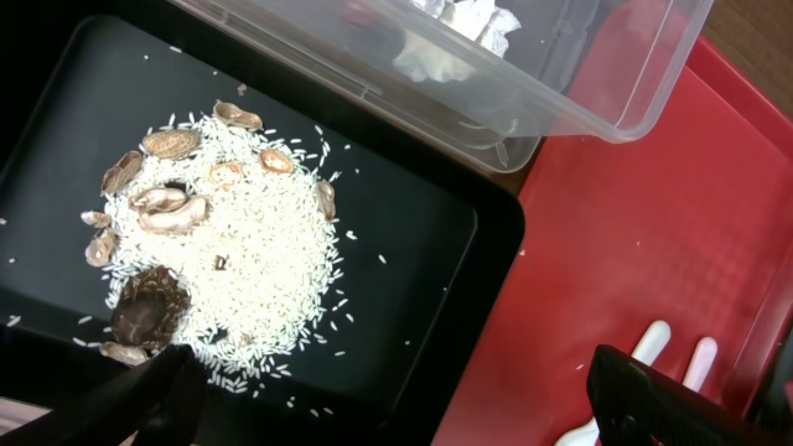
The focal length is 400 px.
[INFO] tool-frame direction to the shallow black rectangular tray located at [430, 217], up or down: down
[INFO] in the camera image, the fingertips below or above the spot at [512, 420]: above
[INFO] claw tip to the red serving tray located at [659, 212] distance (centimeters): 30.7
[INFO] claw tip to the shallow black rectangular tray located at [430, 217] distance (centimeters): 17.1
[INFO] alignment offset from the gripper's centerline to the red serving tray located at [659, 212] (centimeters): right: 20.8 and down: 5.8
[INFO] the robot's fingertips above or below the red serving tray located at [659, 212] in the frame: below
